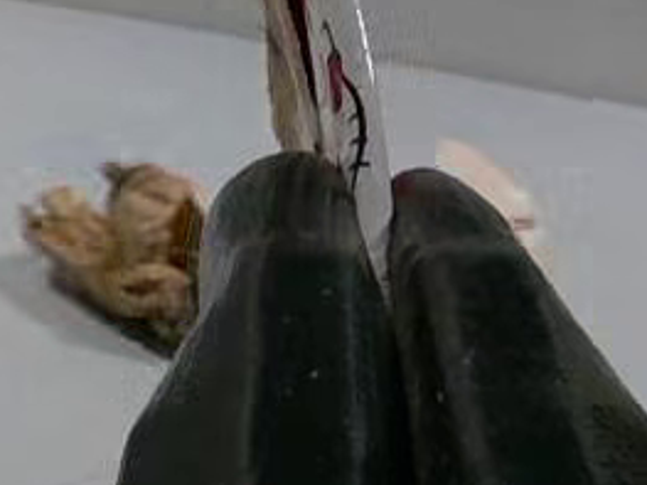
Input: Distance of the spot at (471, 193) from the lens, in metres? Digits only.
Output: 0.092
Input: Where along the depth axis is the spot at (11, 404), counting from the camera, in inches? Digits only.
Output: 12.3
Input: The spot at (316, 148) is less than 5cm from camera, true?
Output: No.
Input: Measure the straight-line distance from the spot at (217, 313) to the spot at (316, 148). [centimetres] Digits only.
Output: 3.6
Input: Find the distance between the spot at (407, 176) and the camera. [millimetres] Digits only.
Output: 95
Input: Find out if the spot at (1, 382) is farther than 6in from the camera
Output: Yes.
